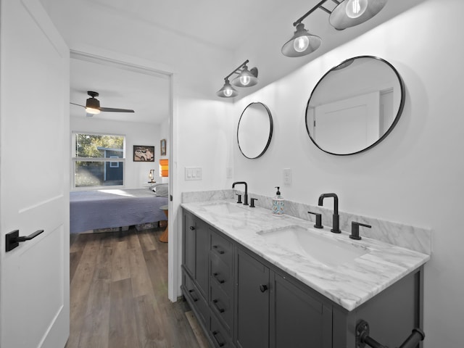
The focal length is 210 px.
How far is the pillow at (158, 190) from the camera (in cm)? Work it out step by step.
Endpoints: (149, 189), (168, 189)
Physical span ≈ 37.3 cm
Apparent span = 168 - 149 = 19 px
Depth = focal length · physical span / apparent span = 210 · 37.3 / 19 = 412.3 cm
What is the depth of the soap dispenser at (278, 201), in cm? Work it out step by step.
Endpoints: (278, 186), (278, 214)
Physical span ≈ 20.6 cm
Apparent span = 214 - 186 = 28 px
Depth = focal length · physical span / apparent span = 210 · 20.6 / 28 = 154.5 cm
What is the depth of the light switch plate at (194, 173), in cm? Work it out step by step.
Endpoints: (184, 173), (202, 173)
Physical span ≈ 17.1 cm
Apparent span = 202 - 184 = 18 px
Depth = focal length · physical span / apparent span = 210 · 17.1 / 18 = 199.5 cm
